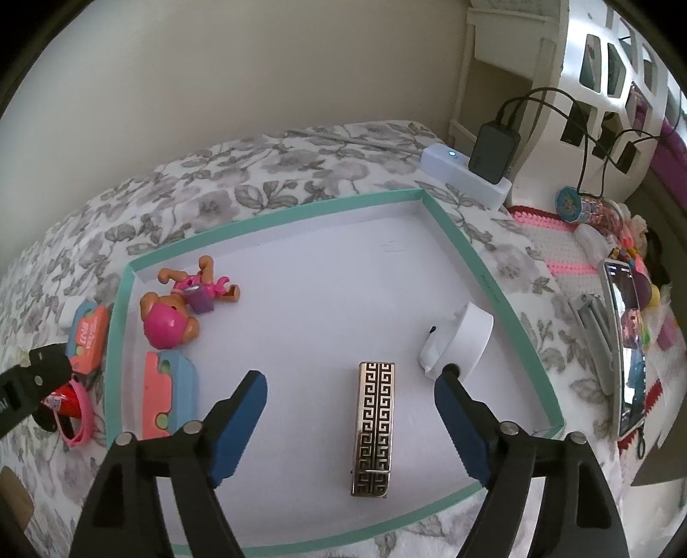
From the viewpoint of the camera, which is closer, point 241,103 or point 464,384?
point 464,384

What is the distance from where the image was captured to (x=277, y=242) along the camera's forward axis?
0.227 meters

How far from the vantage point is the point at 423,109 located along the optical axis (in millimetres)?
417

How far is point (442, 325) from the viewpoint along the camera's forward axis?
17.1 centimetres

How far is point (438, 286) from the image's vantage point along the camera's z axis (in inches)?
8.06

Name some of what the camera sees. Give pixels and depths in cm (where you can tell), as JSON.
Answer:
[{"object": "gold patterned bar", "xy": [373, 429], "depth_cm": 13.4}, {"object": "teal-rimmed white tray", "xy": [447, 222], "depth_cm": 21.1}, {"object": "pink toy dog", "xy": [178, 311], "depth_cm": 15.7}, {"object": "phone", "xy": [627, 352]}, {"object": "black adapter", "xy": [472, 170], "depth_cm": 25.8}]

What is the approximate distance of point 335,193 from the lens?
10.55 inches

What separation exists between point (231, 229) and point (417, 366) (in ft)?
0.602

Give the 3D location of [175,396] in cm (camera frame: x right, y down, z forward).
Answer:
(-11.0, 6.0, 13.5)

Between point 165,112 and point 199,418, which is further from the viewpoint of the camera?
point 165,112

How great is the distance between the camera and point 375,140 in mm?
351

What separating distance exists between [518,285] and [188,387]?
281mm

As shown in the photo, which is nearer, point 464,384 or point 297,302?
point 464,384

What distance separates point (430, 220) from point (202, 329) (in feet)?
0.722

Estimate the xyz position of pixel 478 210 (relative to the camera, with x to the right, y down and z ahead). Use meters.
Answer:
(0.150, -0.107, 0.267)

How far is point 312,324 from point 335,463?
9.6 cm

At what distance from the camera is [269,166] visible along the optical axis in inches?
12.06

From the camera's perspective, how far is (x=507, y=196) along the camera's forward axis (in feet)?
0.933
